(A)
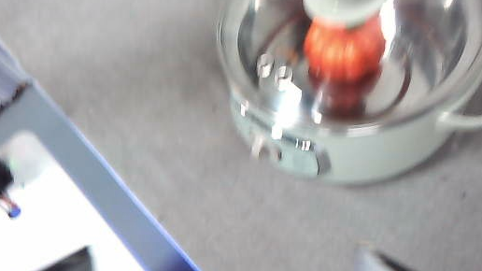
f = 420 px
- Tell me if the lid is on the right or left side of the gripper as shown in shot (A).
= right
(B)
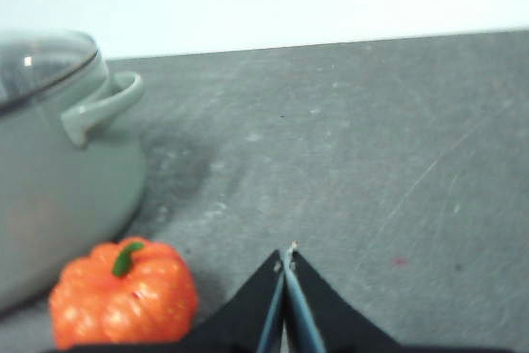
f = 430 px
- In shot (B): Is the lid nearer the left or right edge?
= left
